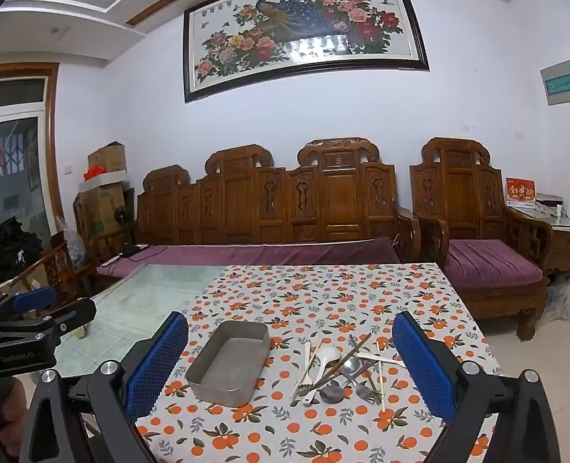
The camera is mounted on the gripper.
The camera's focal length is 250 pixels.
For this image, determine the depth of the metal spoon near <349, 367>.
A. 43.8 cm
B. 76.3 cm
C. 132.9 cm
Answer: A
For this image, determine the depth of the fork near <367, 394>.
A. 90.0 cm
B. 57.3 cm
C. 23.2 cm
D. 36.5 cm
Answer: D
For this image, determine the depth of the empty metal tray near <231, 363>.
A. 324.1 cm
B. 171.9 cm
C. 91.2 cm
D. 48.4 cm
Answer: D
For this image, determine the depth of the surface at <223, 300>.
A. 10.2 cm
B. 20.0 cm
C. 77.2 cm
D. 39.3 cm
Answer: C
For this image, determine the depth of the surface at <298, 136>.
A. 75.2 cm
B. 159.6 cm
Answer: B
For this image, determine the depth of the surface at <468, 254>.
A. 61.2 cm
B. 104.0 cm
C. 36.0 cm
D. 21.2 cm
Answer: B
